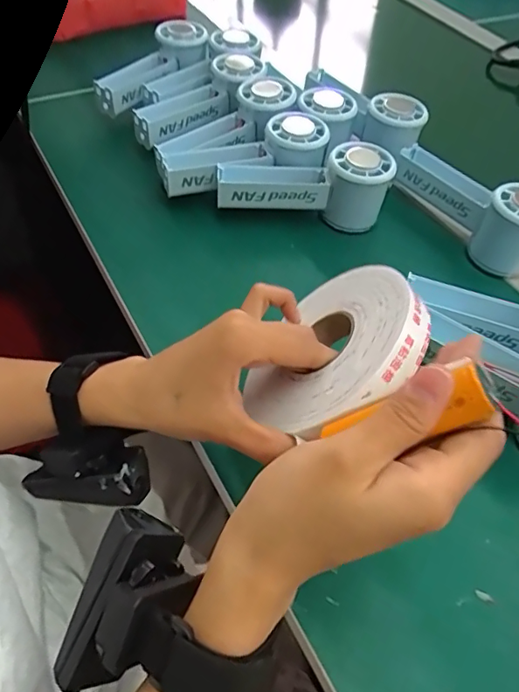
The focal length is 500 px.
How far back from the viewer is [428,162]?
46.4 cm

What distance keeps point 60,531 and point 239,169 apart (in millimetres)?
328

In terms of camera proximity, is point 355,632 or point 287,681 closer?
point 355,632

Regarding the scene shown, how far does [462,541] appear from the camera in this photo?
0.293 m

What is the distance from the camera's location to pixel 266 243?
0.438 meters

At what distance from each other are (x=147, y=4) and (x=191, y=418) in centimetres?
64.7

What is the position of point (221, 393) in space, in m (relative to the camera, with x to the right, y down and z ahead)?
(-0.019, 0.024, 0.251)

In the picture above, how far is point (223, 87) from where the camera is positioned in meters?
0.505

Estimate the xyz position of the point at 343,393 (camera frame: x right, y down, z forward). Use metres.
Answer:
(0.040, 0.022, 0.235)

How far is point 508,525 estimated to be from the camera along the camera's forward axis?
0.987 ft

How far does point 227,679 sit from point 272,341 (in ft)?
0.469

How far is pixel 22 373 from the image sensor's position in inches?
13.33

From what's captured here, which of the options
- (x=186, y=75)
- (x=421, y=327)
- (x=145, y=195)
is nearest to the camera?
(x=421, y=327)

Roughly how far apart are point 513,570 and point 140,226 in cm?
39.2

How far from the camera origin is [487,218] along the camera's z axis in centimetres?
42.1

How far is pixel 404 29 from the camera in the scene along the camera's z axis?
874 mm

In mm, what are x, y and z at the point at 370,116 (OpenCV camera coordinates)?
(106, -220, 478)

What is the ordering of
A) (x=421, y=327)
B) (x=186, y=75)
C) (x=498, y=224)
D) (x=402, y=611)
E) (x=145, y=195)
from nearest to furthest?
1. (x=421, y=327)
2. (x=402, y=611)
3. (x=498, y=224)
4. (x=145, y=195)
5. (x=186, y=75)

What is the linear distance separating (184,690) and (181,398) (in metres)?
0.123

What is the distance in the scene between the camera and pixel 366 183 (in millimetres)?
414

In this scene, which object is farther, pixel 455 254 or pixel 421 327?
pixel 455 254

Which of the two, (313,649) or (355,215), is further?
(355,215)

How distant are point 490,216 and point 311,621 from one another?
339 millimetres
